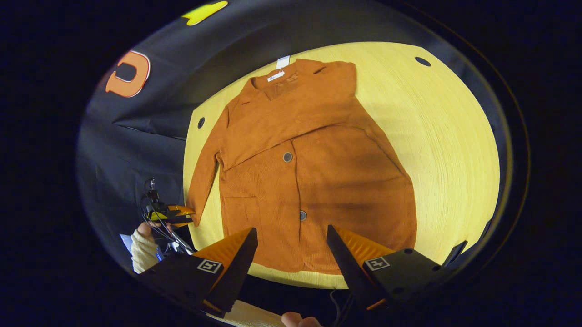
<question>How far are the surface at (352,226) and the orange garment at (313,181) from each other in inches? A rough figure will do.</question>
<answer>~5 inches</answer>
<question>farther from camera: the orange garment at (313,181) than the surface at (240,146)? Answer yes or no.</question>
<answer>no</answer>
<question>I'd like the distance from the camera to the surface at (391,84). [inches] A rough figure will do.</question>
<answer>~9 inches</answer>
